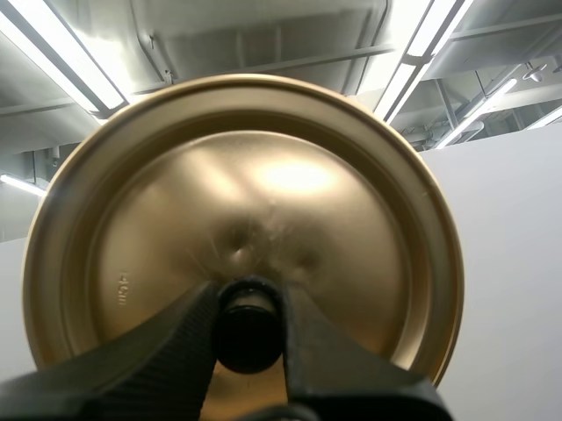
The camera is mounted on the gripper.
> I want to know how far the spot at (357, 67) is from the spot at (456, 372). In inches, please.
95.0 inches
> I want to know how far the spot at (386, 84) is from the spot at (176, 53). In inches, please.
63.7 inches
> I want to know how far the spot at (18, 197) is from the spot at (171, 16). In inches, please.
99.8 inches
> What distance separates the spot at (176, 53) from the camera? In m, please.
I'd estimate 1.992 metres.
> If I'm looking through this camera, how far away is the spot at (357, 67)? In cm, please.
245.0 centimetres, roughly.
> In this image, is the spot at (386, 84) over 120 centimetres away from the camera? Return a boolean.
True
